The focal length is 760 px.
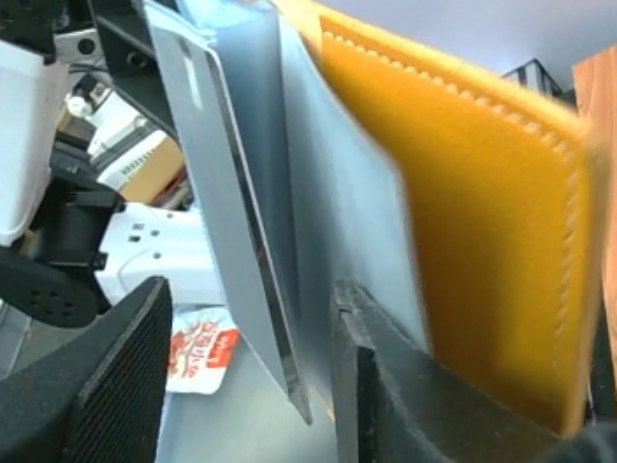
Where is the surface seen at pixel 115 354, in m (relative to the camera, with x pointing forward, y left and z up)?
(0.101, 0.026, -0.016)

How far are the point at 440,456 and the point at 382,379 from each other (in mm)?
28

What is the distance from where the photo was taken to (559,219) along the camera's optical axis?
0.336ft

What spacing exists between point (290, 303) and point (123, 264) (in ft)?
1.14

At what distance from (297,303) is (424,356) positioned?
2.75 inches

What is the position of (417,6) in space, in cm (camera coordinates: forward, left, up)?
(69.9, -10.1, 21.0)

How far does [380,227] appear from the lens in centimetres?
12.3

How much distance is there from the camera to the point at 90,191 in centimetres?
52.6

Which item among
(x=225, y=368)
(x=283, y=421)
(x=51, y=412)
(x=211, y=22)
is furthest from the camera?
(x=225, y=368)

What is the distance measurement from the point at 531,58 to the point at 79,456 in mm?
712

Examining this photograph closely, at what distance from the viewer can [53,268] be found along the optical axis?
488 millimetres

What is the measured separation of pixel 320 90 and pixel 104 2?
0.13m

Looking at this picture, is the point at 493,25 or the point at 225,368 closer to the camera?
the point at 493,25

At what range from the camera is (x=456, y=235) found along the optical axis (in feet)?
0.39

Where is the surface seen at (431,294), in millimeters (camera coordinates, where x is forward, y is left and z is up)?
(129, -21, -11)

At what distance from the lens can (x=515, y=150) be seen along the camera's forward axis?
104mm

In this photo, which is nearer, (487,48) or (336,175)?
(336,175)

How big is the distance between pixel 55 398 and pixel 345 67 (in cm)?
7.0

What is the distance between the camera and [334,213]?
139mm

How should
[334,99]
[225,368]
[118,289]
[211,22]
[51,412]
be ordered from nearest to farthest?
[51,412] < [334,99] < [211,22] < [118,289] < [225,368]

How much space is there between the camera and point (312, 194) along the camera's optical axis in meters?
0.15

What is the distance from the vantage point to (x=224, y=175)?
0.513ft
